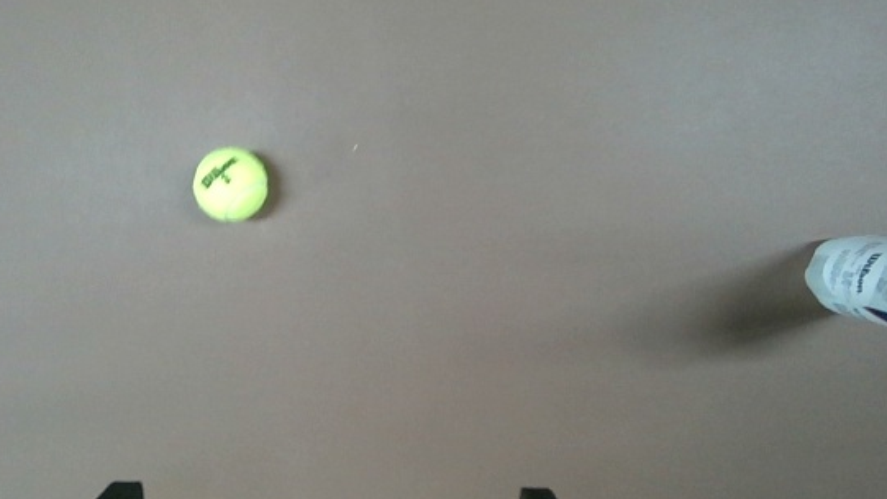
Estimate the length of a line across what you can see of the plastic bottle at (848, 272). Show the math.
Actual span ≈ 7.0 cm
Edge pixels: (848, 238), (848, 314)
Span in pixels = 314 - 238 = 76 px
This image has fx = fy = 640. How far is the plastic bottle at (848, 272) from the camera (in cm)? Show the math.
Depth = focal length * actual span / span in pixels = 640 * 7.0 / 76 = 58.9 cm
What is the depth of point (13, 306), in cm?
68.6
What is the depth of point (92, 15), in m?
0.634
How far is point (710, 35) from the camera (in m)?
0.586
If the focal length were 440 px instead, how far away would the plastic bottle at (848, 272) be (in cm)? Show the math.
Depth = focal length * actual span / span in pixels = 440 * 7.0 / 76 = 40.5 cm
